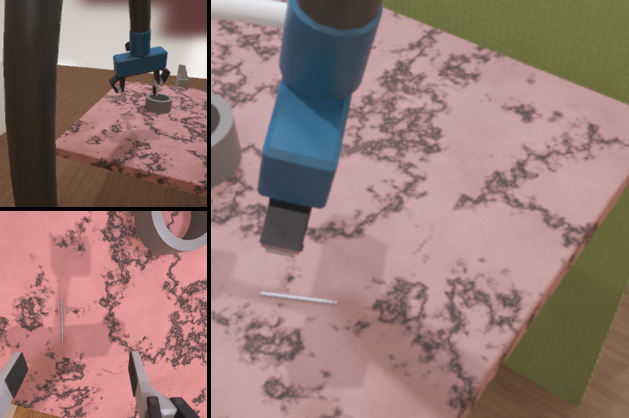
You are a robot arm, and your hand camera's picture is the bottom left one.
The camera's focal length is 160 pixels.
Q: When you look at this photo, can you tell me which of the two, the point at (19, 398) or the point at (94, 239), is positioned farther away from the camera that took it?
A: the point at (19, 398)
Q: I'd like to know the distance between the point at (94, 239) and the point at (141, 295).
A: roughly 0.109 m
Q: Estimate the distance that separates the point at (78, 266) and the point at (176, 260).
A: roughly 0.152 m
